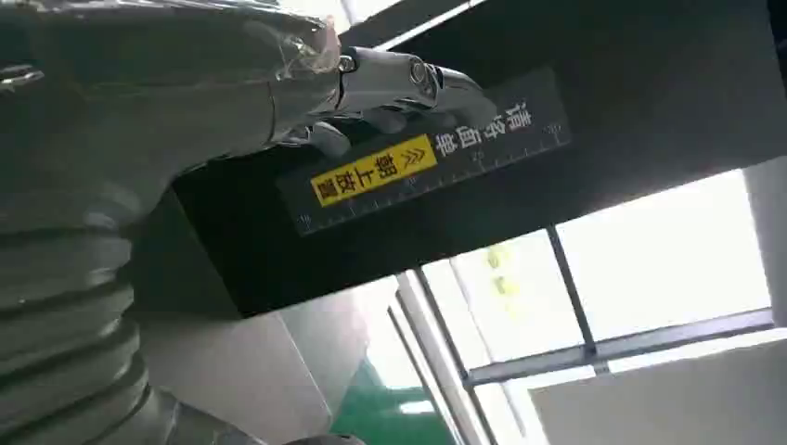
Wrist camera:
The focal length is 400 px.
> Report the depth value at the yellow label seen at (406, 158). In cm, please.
29 centimeters.
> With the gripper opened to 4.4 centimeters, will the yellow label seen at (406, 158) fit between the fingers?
Yes.
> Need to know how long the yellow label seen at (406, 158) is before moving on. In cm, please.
10 centimeters.
